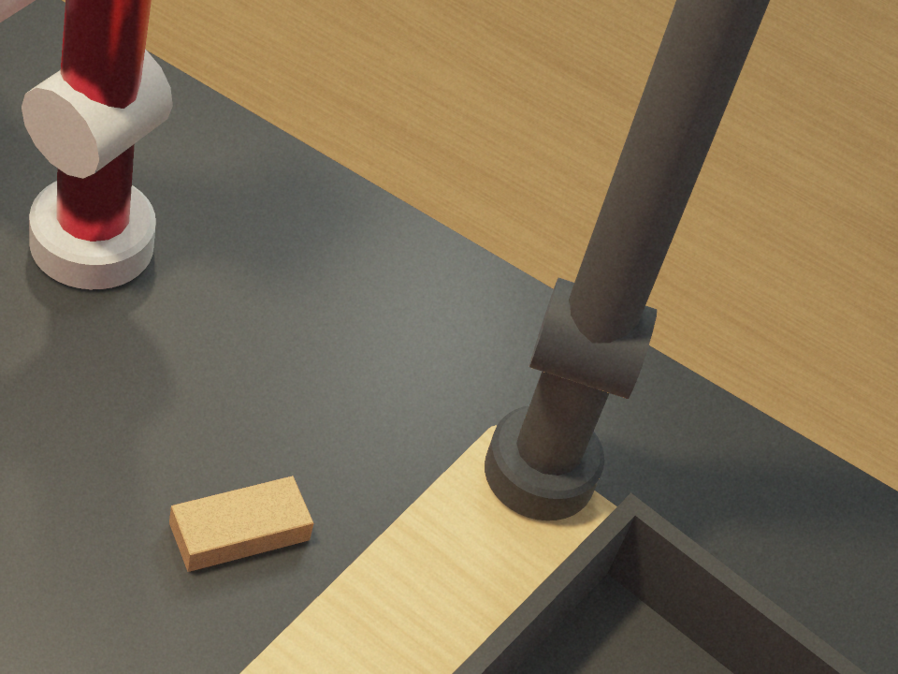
delta depth the spot at pixel <44, 191> vs the spot at pixel <566, 592>? Roughly is fine.
=> 17 cm
Tell me how far it is between the spot at pixel <710, 646> and the box at <240, 523>. Roughly is fine.
=> 32 cm
Where along the depth axis is the spot at pixel <564, 511>, counting from the camera? Roughly is fine.
=> 119 cm
